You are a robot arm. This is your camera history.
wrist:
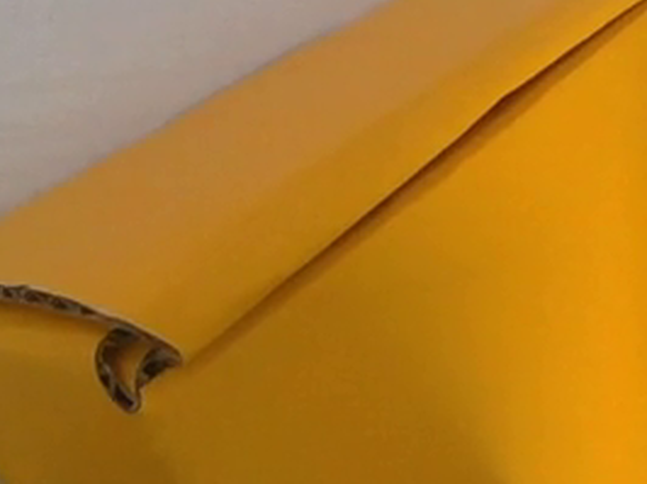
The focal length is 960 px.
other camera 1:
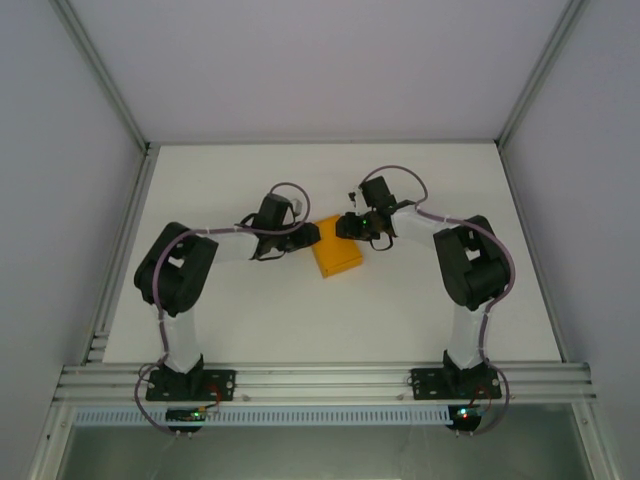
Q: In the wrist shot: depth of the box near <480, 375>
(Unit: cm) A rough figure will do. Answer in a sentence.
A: The box near <480, 375> has a depth from the camera of 9 centimetres.
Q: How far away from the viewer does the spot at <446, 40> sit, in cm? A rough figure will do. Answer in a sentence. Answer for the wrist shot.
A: The picture puts the spot at <446, 40> at a depth of 11 centimetres.
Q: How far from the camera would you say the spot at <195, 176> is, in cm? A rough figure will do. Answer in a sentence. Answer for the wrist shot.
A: The spot at <195, 176> appears at a camera distance of 9 centimetres.
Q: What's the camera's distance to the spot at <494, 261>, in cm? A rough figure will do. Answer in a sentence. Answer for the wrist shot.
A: From where the picture was taken, the spot at <494, 261> is about 9 centimetres away.
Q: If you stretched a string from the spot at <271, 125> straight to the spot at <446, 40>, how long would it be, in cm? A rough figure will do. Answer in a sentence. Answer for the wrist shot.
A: Between the spot at <271, 125> and the spot at <446, 40>, the distance is 2 centimetres.
